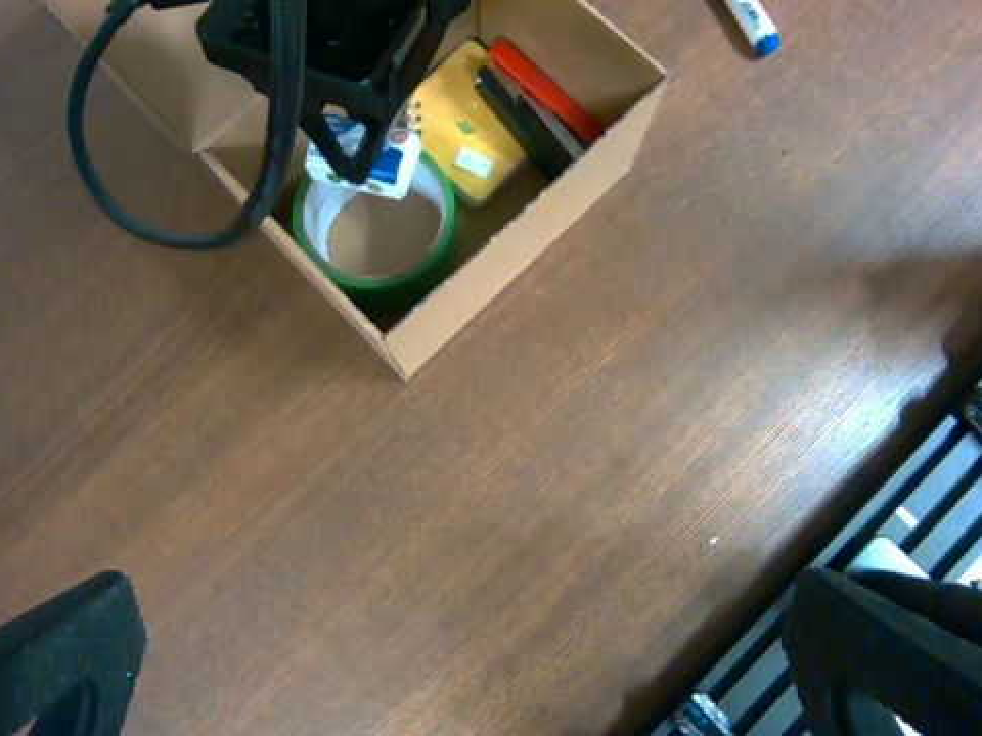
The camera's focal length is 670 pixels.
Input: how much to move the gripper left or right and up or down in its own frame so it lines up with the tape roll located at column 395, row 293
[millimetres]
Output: Left: 42 mm, then down: 51 mm
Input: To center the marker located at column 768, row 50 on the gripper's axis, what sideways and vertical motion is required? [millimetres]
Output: Right: 189 mm, then up: 70 mm
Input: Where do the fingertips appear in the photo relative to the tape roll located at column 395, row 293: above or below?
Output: Below
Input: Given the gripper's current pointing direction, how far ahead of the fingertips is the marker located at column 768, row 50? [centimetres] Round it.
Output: Around 40 cm
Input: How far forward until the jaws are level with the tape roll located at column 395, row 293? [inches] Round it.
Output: Around 11 in
